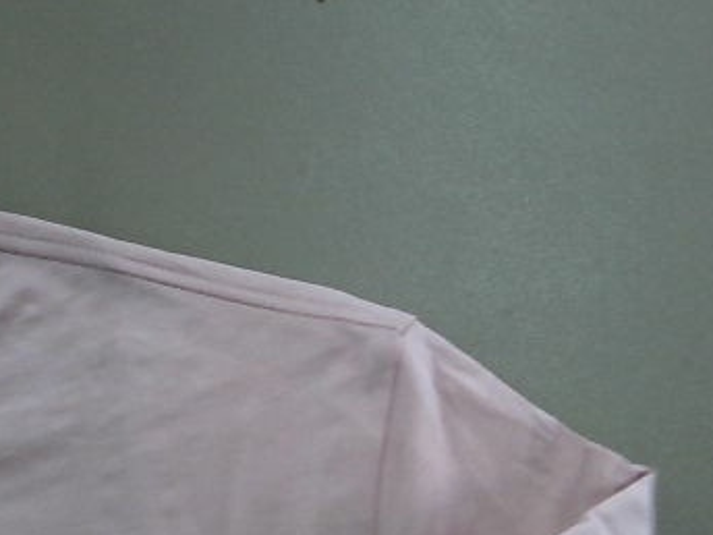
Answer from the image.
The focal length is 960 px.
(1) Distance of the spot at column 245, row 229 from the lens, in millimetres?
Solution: approximately 287 millimetres
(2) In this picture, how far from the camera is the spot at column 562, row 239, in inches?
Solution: approximately 11.2 inches
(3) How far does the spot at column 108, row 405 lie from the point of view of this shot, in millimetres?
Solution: approximately 261 millimetres
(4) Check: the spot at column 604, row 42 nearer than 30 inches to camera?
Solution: yes
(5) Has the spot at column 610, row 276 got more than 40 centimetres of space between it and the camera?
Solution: no
